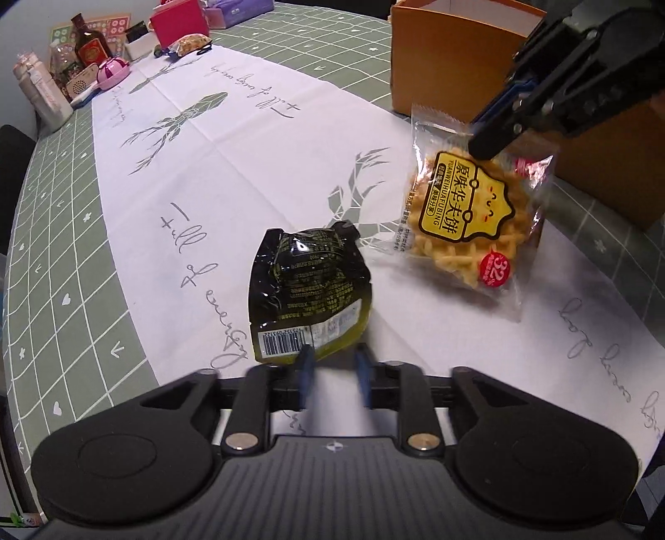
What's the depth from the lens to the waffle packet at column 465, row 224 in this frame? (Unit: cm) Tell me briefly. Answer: Maybe 16.1 centimetres.
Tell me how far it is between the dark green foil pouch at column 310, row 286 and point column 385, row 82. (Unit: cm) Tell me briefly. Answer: I get 29.5 centimetres.
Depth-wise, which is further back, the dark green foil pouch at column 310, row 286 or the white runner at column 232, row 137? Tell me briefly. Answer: My answer is the white runner.
